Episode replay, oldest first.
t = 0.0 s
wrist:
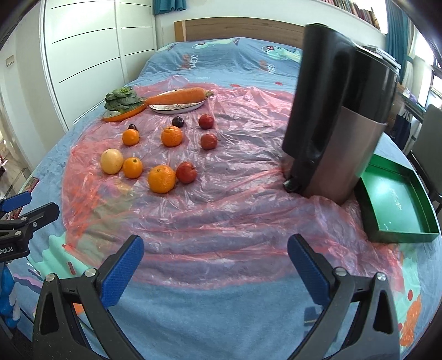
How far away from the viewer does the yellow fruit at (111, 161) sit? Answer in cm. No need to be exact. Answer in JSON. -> {"answer_cm": 28}
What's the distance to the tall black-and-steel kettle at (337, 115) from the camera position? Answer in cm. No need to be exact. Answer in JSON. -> {"answer_cm": 14}
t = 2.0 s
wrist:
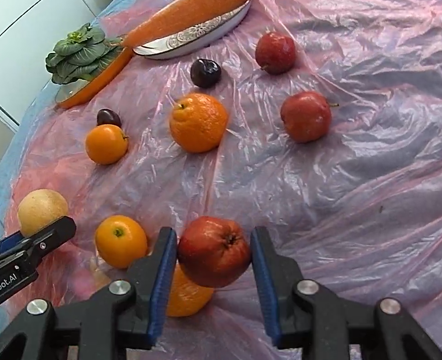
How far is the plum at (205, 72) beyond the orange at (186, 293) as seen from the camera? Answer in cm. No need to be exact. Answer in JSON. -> {"answer_cm": 10}
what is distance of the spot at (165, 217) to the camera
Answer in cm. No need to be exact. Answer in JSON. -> {"answer_cm": 19}
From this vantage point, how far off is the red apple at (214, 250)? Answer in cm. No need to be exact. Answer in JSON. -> {"answer_cm": 11}
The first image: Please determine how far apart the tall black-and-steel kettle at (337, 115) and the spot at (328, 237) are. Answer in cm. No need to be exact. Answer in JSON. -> {"answer_cm": 15}
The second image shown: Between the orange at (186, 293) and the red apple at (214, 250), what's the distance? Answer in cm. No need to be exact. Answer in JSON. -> {"answer_cm": 5}
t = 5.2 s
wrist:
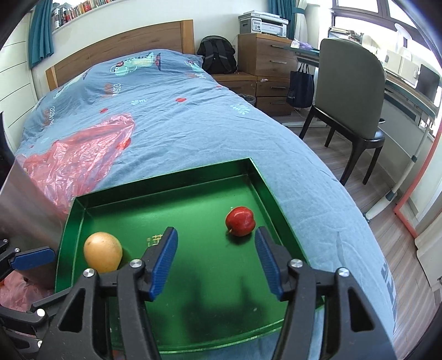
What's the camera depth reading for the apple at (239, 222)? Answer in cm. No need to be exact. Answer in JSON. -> {"answer_cm": 18}
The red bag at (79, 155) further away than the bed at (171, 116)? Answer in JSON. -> {"answer": false}
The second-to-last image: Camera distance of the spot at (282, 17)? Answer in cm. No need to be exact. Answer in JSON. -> {"answer_cm": 25}
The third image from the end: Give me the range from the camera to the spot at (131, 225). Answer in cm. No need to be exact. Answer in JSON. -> {"answer_cm": 21}
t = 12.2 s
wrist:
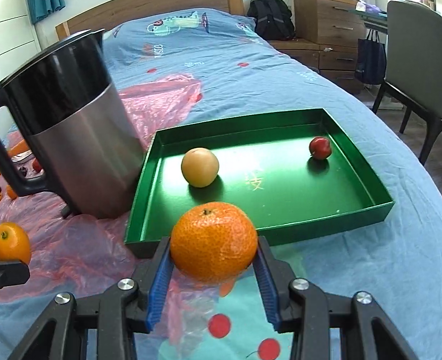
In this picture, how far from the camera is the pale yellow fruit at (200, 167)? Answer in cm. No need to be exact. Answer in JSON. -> {"answer_cm": 27}
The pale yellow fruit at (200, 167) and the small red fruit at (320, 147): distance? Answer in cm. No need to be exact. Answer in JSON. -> {"answer_cm": 16}
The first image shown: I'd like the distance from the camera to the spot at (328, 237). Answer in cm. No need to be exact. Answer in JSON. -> {"answer_cm": 18}
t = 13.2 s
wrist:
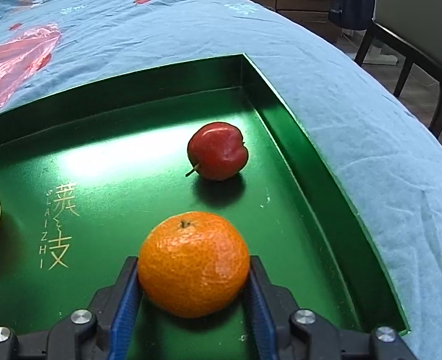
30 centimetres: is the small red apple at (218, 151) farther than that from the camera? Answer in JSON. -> {"answer": false}
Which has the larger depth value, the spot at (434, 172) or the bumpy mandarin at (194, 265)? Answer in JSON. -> {"answer": "spot at (434, 172)"}
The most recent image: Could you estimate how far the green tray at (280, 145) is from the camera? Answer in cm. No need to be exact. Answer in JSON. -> {"answer_cm": 18}
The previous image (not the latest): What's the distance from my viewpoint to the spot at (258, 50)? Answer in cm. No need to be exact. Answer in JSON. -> {"answer_cm": 85}
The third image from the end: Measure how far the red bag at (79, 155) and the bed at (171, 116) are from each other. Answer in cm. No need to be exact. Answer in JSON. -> {"answer_cm": 28}
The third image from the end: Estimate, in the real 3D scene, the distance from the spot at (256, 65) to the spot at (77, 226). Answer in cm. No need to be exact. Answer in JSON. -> {"answer_cm": 157}
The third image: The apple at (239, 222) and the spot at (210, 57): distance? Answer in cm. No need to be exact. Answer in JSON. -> {"answer_cm": 151}
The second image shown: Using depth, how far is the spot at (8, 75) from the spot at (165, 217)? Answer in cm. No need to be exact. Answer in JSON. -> {"answer_cm": 101}
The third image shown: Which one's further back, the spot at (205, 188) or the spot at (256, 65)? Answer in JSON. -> {"answer": "spot at (256, 65)"}
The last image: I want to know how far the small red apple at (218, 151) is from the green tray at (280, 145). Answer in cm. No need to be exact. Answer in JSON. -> {"answer_cm": 5}
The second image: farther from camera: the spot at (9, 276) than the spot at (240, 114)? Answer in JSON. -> {"answer": false}
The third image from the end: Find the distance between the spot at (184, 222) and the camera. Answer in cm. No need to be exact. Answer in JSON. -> {"answer_cm": 21}
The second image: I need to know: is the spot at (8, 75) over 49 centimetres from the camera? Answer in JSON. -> {"answer": true}
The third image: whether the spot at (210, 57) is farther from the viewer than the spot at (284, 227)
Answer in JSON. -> {"answer": true}
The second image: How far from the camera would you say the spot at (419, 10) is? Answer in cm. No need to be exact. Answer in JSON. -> {"answer_cm": 16}
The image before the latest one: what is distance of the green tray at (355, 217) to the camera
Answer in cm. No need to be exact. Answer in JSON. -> {"answer_cm": 20}
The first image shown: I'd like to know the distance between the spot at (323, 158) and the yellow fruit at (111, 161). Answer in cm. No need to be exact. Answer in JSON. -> {"answer_cm": 35}
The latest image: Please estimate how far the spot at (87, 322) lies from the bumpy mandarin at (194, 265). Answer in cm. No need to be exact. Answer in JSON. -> {"answer_cm": 4}
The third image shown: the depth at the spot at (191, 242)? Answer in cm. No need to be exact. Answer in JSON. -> {"answer_cm": 19}
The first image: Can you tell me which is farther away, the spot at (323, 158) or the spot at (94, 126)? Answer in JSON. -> {"answer": "spot at (94, 126)"}
